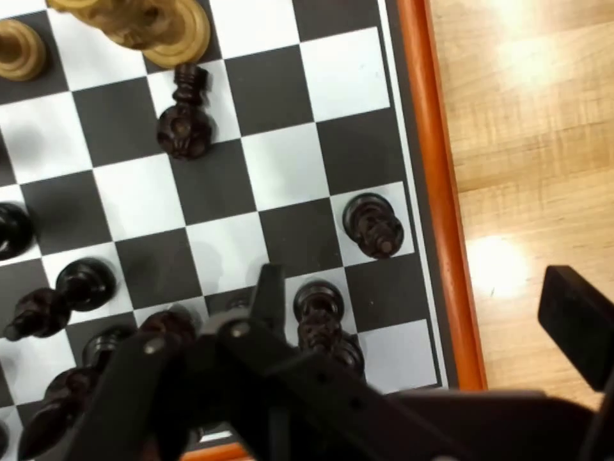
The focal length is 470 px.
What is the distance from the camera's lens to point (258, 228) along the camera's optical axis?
254mm

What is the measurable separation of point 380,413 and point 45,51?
24.4cm

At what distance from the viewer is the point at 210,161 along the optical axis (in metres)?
0.248

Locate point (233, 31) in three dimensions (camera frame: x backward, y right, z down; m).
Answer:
(-0.236, -0.036, -0.100)

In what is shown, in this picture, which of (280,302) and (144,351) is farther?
(280,302)

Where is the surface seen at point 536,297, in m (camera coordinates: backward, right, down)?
(-0.276, 0.138, 0.040)

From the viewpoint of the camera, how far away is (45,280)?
0.261 meters

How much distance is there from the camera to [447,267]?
25.9cm

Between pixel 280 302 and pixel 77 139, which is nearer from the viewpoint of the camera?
pixel 280 302

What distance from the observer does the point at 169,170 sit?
9.83 inches

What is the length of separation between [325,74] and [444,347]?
0.534 ft

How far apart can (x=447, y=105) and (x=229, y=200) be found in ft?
0.429

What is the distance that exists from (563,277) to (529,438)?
0.250 feet

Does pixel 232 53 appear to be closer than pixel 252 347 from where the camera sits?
No

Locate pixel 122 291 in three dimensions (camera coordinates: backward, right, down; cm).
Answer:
(-26.2, -10.1, 3.3)

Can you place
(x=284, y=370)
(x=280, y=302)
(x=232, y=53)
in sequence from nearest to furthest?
(x=284, y=370)
(x=280, y=302)
(x=232, y=53)

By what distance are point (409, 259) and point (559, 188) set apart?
9.9 centimetres

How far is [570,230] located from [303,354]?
0.232 meters

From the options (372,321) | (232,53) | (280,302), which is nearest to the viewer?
(280,302)

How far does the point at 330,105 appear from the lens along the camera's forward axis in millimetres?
242

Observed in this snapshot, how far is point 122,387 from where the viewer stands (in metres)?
0.094

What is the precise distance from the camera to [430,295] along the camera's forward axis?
258 mm

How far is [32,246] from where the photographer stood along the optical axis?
258 mm
